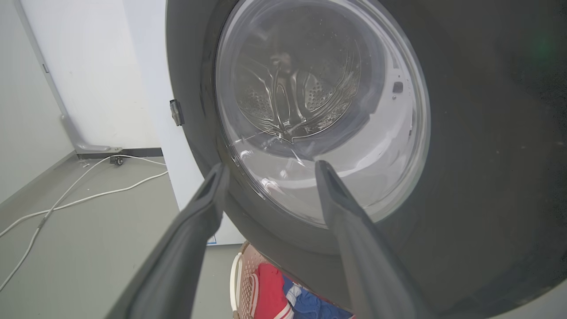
Operator: What's the depth to the surface at <102, 70>, in m? Leave out the unit.
Robot: 0.900
Operator: Would the surface at <269, 273> be farther from the viewpoint than the surface at <52, 32>? (yes/no)
Robot: no
Operator: What's the distance from my viewpoint to the surface at <40, 195>, in m? Leave out the unit.
Robot: 0.869
Operator: camera to the surface at <85, 138> distance pls
(in m) Leave out the unit.
Robot: 1.055
Operator: How far is the surface at <58, 54> from me, looking through this camera, in m? Leave out the unit.
Robot: 0.847
Operator: What distance separates the surface at <63, 181> from the camera, in m? Leave out the unit.
Robot: 0.951
Operator: So how far is the surface at <102, 70> from the surface at <40, 195>, in m? Leave out the unit.
Robot: 0.592
